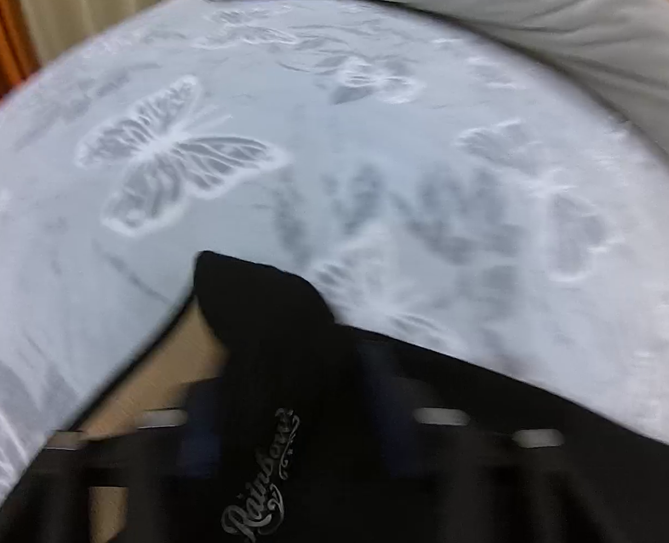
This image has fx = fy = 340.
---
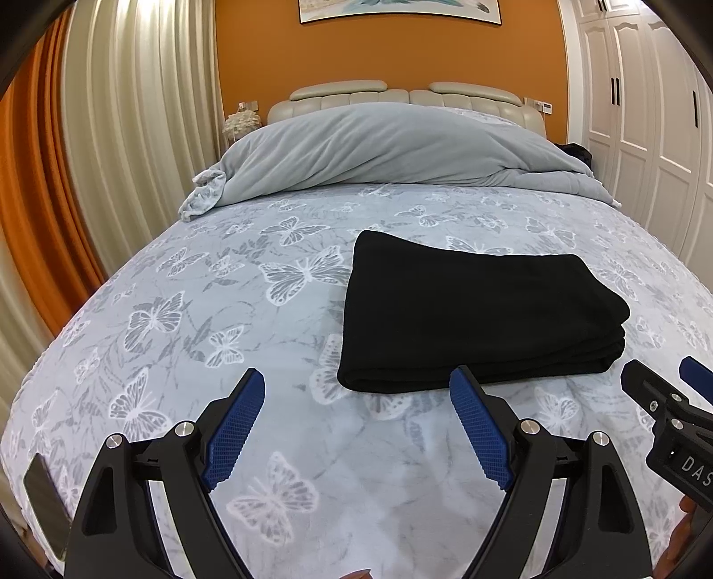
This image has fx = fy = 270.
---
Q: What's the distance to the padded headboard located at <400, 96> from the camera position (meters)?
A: Around 1.361 m.
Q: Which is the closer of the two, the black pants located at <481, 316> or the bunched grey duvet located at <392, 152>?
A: The black pants.
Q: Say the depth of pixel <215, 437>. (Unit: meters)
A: Around 0.069 m.
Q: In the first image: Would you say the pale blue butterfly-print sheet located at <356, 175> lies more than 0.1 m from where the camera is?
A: Yep.
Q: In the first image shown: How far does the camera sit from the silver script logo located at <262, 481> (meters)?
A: Around 0.094 m.
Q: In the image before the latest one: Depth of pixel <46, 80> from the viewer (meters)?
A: Around 0.191 m.
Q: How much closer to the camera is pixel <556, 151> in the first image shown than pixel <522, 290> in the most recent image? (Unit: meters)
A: 0.042 m.
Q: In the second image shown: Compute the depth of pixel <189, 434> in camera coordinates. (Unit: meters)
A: Around 0.066 m.
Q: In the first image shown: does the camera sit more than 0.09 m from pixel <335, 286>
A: Yep.
